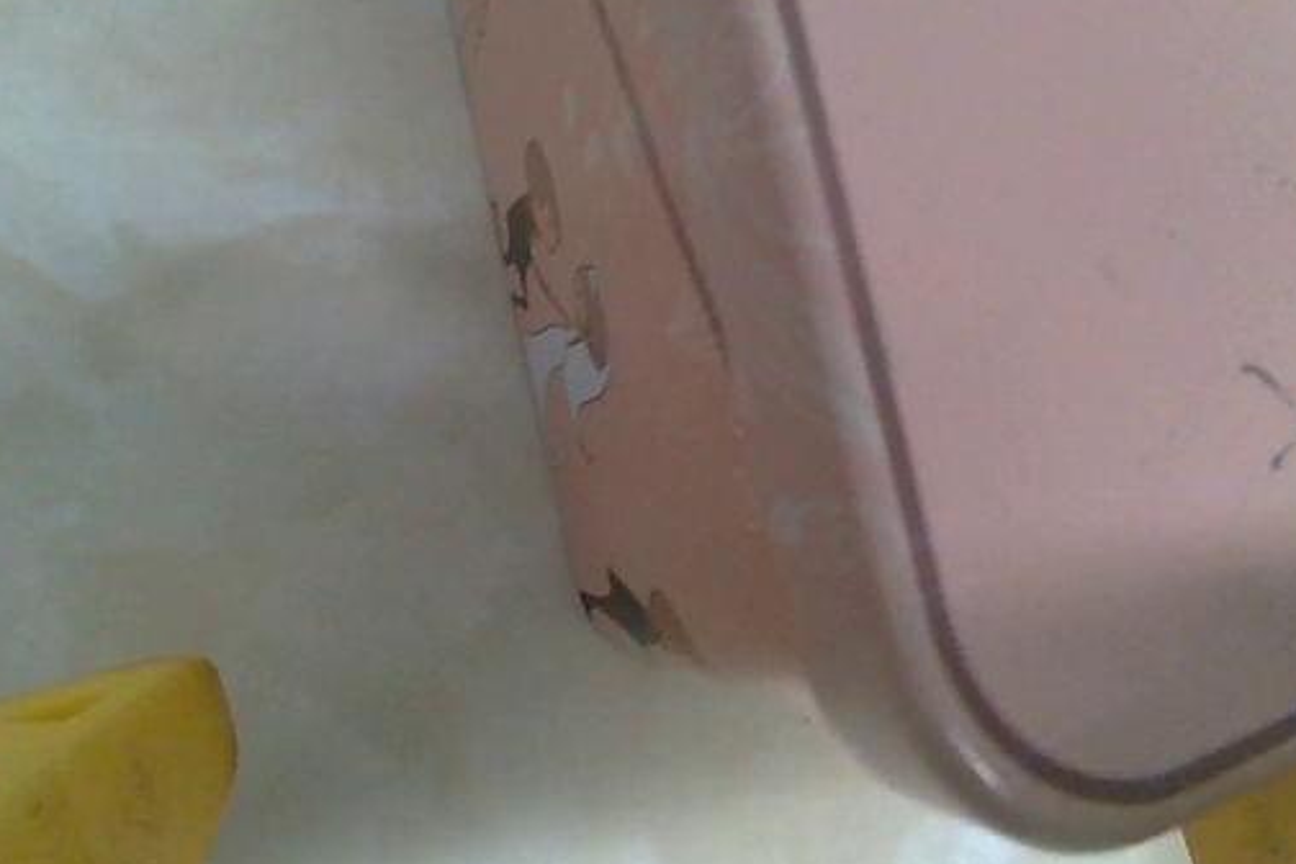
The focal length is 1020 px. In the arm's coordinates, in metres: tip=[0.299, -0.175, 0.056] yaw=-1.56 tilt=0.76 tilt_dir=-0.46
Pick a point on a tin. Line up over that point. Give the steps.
Tin: at (1099, 240)
Spot straight below the gripper: (704, 719)
Gap right in the picture ~ 0.009 m
Gap up in the picture ~ 0.035 m
Picture right, in the arm's axes = (cos(yaw), sin(yaw)) = (cos(-1.56), sin(-1.56)) = (0.011, -1.000)
Picture up, in the arm's axes = (-sin(yaw), cos(yaw)) = (1.000, 0.011)
Move = gap right * picture right + gap up * picture up = 0.009 * (0.011, -1.000) + 0.035 * (1.000, 0.011) = (0.035, -0.009) m
Goal = tip + move = (0.299, -0.175) + (0.035, -0.009) = (0.334, -0.184) m
Distance to move = sqrt(0.035**2 + (-0.009)**2) = 0.036 m
Already lined up (within 0.02 m)? 0.036 >= 0.02, so no
